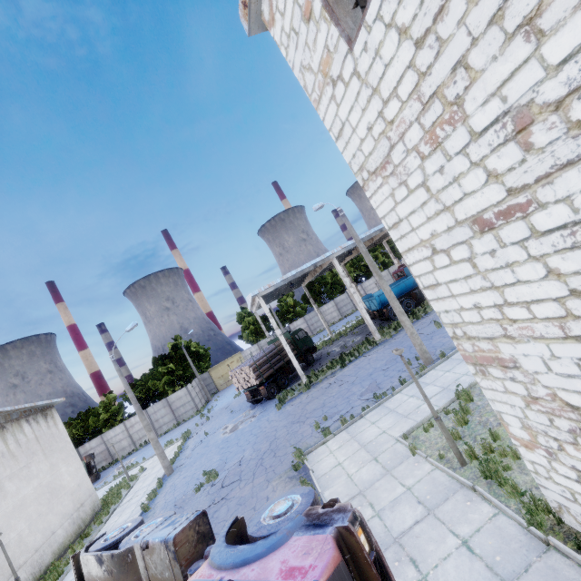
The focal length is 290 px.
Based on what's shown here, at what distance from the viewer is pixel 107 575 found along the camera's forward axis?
21.1 ft

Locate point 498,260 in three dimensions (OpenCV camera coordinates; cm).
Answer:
(270, -38, 376)

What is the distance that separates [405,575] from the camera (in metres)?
5.65

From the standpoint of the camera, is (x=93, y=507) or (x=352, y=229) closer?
(x=352, y=229)

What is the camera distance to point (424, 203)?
14.5ft

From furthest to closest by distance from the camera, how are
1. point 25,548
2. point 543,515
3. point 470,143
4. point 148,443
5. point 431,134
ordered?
point 148,443 → point 25,548 → point 543,515 → point 431,134 → point 470,143

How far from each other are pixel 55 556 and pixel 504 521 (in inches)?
843

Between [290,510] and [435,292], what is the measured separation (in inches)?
175

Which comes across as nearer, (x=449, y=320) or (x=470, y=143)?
(x=470, y=143)

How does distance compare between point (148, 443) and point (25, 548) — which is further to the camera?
point (148, 443)

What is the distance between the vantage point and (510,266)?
3.65 meters

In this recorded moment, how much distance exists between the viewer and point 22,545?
1409cm

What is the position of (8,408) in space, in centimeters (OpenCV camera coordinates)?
(-1592, 669, 1641)

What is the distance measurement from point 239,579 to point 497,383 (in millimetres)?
4727

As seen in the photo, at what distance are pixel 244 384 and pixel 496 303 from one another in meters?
22.3

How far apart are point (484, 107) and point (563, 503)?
20.7ft

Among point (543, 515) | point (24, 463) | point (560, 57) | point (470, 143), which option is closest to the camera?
point (560, 57)

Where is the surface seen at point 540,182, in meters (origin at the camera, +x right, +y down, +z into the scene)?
(2.51, -1.09, 2.92)

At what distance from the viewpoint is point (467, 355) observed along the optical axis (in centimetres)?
521

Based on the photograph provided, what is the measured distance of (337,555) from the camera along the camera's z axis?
3242 millimetres

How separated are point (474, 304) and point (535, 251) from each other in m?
1.37

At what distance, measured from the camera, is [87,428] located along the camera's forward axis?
3688cm

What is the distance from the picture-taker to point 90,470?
97.9 feet
